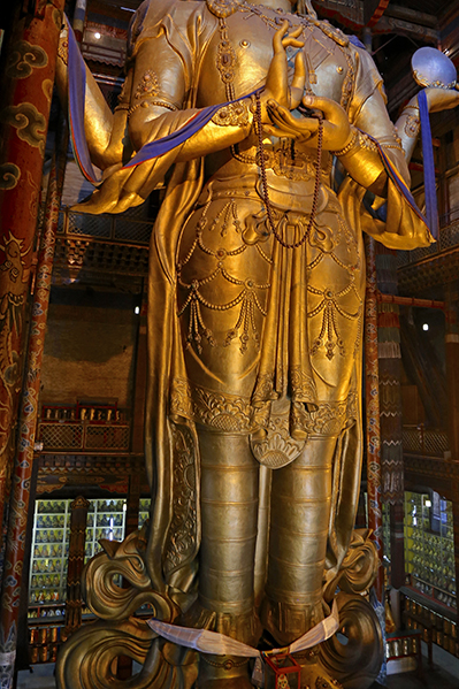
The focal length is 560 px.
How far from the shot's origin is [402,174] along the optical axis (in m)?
3.18

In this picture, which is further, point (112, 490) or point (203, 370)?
point (112, 490)

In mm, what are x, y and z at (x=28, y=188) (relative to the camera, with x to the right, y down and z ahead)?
(-690, -537, 1862)

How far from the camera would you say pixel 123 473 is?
9888 millimetres

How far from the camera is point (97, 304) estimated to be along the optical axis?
1176 cm

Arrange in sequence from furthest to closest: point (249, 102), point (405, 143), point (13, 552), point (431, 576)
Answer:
1. point (431, 576)
2. point (13, 552)
3. point (405, 143)
4. point (249, 102)

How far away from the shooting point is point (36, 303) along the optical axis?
4.47 meters

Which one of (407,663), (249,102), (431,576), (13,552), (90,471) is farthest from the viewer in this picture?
(431,576)

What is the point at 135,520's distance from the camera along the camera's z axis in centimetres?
956

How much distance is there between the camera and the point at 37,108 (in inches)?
76.0

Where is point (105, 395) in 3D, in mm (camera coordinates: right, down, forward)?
(-2554, 1021, 11550)

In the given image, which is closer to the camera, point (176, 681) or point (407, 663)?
point (176, 681)

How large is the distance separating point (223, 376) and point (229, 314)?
1.07 ft

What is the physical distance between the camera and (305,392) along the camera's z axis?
9.77ft

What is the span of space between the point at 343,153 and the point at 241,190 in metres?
0.59

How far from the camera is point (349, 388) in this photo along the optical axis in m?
3.30

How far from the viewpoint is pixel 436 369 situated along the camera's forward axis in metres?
12.1

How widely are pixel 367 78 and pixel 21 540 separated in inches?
156

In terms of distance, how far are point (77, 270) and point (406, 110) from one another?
7397 mm

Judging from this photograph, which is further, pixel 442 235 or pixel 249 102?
pixel 442 235

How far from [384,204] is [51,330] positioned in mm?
9149

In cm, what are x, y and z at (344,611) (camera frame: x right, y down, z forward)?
(65, 151, 337)

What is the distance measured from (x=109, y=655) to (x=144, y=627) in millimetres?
205
